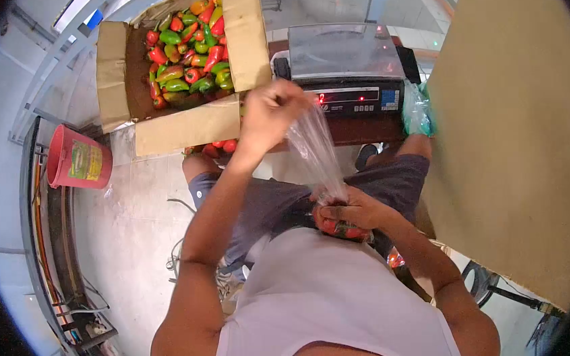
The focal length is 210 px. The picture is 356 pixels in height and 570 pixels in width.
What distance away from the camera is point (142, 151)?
43.0cm

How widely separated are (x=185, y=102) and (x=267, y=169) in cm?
64.8

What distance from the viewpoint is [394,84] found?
511mm

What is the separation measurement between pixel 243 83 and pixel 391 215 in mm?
371

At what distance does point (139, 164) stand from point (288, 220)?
1324mm

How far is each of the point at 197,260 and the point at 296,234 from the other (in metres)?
0.190

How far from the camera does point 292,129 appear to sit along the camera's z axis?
31.6 cm

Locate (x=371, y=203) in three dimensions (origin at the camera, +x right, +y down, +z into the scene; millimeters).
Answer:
(149, 46, 338)

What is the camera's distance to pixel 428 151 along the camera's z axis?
0.467 metres

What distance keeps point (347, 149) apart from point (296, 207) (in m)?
0.580

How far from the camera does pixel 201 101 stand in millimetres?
522

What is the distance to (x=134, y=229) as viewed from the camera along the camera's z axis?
1180mm

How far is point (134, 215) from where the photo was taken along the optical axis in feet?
3.916

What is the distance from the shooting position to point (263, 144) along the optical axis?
285mm

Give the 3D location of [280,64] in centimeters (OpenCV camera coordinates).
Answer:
(-1.8, -38.8, 64.0)

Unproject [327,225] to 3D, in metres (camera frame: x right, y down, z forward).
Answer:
(0.074, 0.085, 0.354)

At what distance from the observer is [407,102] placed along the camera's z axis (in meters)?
0.531

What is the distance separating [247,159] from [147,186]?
1.283 metres
